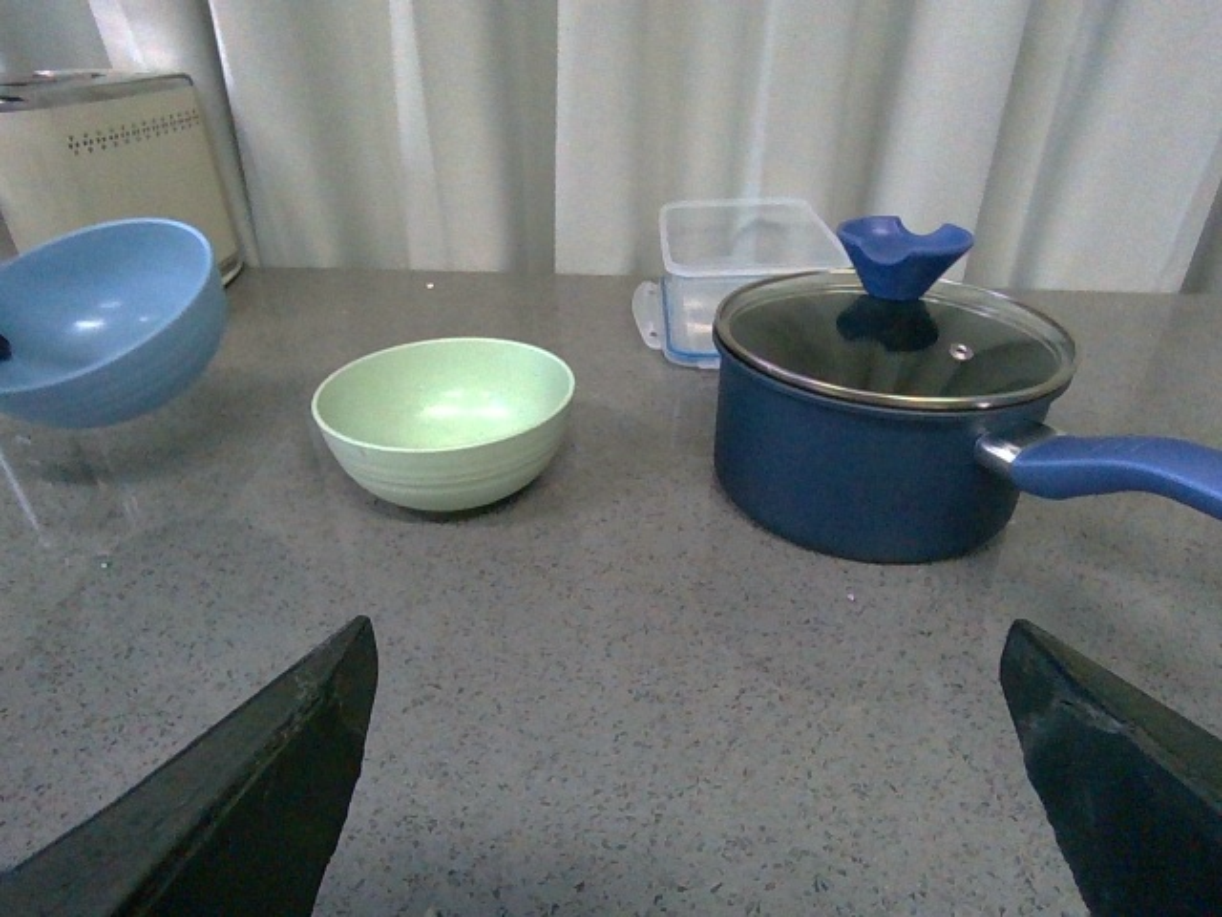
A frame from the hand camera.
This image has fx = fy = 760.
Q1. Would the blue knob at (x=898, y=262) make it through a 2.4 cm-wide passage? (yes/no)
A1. no

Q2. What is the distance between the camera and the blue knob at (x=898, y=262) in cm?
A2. 33.6 cm

